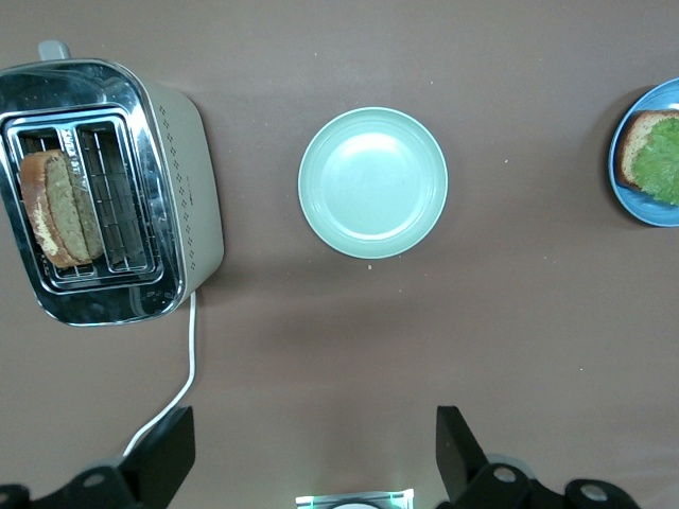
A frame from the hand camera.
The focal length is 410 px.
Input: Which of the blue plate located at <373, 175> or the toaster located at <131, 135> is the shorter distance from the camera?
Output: Closer: the toaster
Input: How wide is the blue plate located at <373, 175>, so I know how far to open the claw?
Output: Close to 19.9 centimeters.
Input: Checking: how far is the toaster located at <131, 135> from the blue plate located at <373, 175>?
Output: About 30.1 centimeters.
